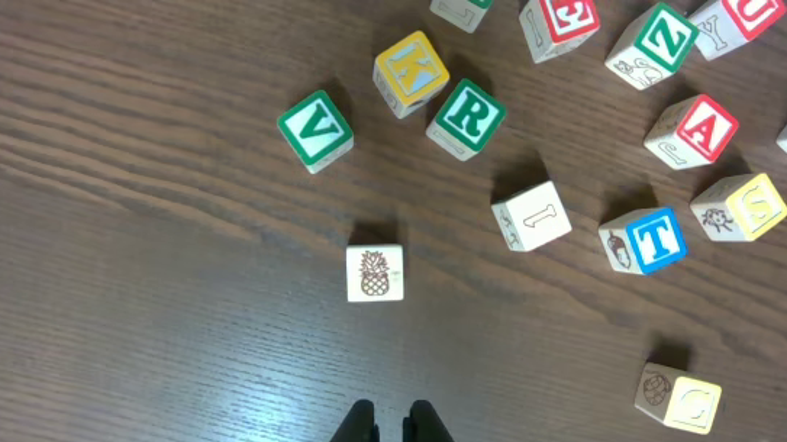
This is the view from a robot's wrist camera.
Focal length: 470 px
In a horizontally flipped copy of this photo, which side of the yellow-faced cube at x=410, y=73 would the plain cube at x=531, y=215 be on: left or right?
left
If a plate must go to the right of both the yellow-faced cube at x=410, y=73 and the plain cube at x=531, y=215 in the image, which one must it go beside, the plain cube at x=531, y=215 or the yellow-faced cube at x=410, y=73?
the plain cube
